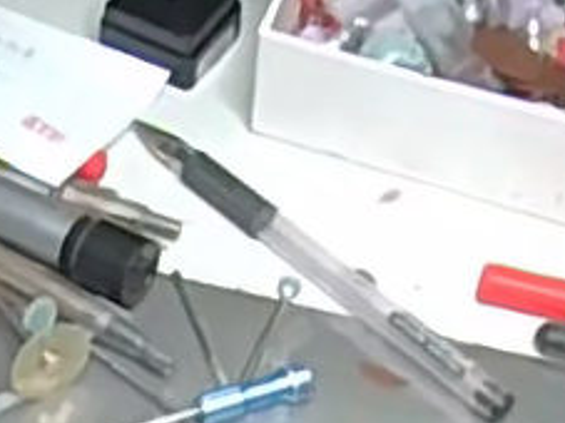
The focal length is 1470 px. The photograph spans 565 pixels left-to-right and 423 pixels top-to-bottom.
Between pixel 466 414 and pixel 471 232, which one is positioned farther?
pixel 471 232

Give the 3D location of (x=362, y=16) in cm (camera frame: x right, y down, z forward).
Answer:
(2.3, -5.7, 43.8)

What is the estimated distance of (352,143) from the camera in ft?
1.42

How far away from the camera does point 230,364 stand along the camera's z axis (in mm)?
379

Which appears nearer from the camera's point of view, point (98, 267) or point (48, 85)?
point (98, 267)

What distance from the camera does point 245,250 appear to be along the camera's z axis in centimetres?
40.4

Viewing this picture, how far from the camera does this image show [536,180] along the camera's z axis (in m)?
0.41

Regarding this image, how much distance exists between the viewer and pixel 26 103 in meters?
0.43

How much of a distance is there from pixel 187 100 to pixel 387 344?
0.10 meters

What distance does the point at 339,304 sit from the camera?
0.40m

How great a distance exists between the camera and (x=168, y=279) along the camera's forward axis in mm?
394

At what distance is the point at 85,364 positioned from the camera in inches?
14.55

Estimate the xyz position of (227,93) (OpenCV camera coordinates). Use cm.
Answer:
(-1.7, -3.6, 45.0)

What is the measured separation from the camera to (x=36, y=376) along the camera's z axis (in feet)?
1.17

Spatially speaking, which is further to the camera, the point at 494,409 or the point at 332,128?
the point at 332,128

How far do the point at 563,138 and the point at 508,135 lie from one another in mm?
15

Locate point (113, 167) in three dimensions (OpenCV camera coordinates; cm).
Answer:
(-4.8, -1.2, 41.6)

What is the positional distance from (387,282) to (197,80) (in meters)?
0.09

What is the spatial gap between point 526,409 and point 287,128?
110 millimetres

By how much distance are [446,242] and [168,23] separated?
0.352 ft
